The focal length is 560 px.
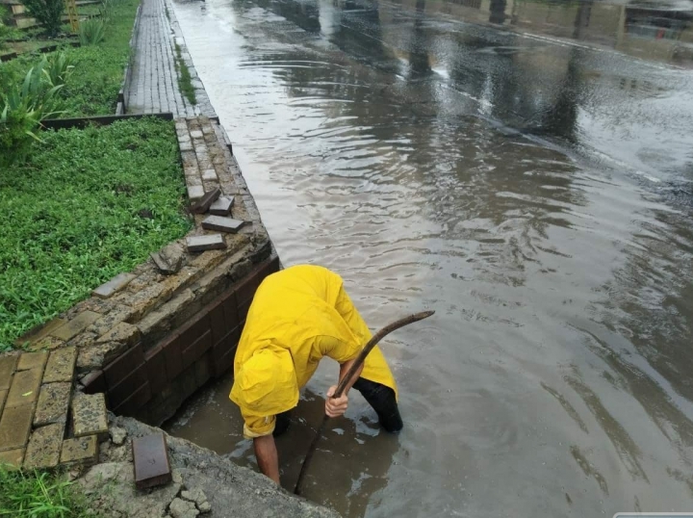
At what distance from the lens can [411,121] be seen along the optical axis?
8.10m

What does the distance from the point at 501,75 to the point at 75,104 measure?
23.1ft

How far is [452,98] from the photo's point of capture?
29.6 ft

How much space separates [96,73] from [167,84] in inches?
47.1

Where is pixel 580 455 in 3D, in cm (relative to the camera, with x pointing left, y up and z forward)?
(-133, -112, 319)

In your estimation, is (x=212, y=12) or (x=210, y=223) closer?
(x=210, y=223)

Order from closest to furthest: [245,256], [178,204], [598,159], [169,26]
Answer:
[245,256] → [178,204] → [598,159] → [169,26]

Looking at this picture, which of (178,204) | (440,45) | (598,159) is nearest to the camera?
(178,204)

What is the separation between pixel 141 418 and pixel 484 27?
562 inches

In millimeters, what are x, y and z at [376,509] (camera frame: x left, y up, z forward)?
(-163, -1352, 3013)

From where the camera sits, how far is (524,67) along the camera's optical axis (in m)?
10.6

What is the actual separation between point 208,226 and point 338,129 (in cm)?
424

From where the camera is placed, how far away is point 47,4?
13.9 metres

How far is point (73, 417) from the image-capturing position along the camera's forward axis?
8.71ft

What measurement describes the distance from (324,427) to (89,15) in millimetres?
18117

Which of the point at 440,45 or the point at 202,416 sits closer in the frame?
the point at 202,416

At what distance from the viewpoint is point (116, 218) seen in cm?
438

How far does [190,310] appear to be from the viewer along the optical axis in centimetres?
354

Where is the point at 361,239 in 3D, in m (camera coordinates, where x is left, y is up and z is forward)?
(-0.14, 0.19, 5.41)

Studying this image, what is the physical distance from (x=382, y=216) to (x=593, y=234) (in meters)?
2.00

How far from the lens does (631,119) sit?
25.5ft

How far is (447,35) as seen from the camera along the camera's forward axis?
549 inches
